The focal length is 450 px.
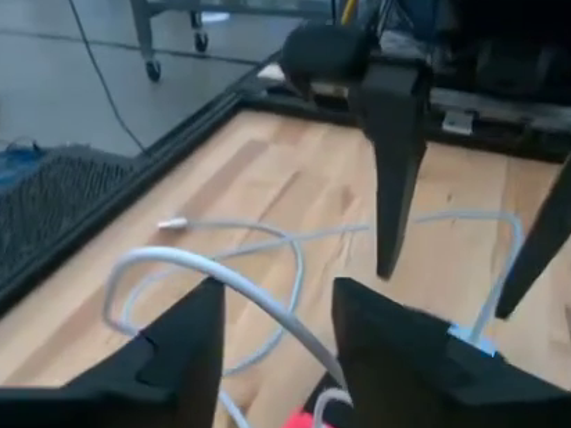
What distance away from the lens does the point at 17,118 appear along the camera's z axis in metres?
2.30

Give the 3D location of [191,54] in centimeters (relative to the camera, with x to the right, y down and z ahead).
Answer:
(-62.8, -106.3, 296.1)

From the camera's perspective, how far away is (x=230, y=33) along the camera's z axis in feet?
10.71

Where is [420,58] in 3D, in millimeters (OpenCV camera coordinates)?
(54, -62, 187)

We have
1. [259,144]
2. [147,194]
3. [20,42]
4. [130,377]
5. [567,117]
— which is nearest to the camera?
[130,377]

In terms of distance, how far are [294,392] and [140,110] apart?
229.2cm

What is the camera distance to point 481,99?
185 millimetres

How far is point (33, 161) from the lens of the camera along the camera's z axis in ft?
6.36

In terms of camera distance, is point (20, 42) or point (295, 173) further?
point (20, 42)

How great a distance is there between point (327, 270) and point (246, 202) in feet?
0.43

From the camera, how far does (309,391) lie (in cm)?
31.7

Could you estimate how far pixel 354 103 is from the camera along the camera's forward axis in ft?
0.66

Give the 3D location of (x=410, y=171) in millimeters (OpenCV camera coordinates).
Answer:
(52, -18, 195)

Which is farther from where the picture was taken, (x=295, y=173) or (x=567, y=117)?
(x=295, y=173)

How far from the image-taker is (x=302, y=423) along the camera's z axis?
230 mm

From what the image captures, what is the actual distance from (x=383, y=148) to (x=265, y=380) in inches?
8.04

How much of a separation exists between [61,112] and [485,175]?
236.6 cm

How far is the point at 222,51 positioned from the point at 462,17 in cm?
302.3

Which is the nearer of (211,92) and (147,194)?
(147,194)

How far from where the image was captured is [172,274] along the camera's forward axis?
1.328ft

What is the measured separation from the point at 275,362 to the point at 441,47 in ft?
0.79

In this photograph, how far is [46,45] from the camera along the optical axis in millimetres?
3257

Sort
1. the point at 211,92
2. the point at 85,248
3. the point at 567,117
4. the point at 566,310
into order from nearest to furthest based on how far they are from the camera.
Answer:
the point at 567,117 < the point at 566,310 < the point at 85,248 < the point at 211,92
